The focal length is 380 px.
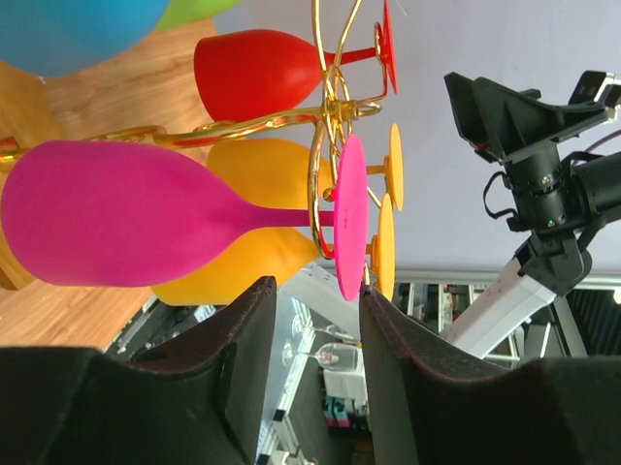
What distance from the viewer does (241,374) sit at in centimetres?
8.3

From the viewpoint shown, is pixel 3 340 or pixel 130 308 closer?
pixel 3 340

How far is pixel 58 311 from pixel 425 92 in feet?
2.149

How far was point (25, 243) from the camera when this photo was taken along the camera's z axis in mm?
180

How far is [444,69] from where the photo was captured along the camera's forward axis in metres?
0.661

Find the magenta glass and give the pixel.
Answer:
(126, 228)

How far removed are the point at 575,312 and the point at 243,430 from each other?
4.918 m

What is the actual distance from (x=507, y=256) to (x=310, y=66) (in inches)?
27.08

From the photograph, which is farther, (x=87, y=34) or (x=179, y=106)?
(x=179, y=106)

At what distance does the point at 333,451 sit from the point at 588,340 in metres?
2.793

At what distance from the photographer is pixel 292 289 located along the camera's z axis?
589 millimetres

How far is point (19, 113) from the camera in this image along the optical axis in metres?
0.338

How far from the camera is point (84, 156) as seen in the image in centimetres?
18.3

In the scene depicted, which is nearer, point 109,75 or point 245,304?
point 245,304

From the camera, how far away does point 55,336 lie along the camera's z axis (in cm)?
39.2

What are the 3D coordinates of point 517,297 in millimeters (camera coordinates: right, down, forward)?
(263, 81, 491)

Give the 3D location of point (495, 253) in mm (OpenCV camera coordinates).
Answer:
(396, 39, 835)

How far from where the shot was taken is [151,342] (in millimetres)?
525
